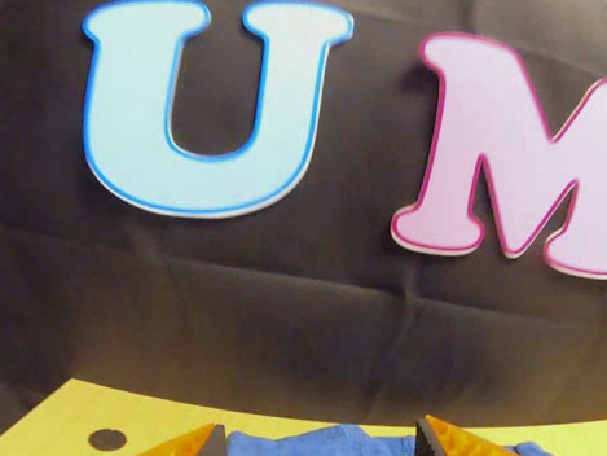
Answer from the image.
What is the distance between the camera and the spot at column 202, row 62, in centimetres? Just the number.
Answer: 49.7
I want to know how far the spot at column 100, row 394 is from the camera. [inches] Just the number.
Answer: 22.9
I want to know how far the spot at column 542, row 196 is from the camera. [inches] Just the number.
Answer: 18.5
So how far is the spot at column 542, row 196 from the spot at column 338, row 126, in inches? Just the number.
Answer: 11.0
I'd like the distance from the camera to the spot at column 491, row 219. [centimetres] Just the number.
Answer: 48.6
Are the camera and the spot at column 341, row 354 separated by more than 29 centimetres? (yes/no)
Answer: Yes
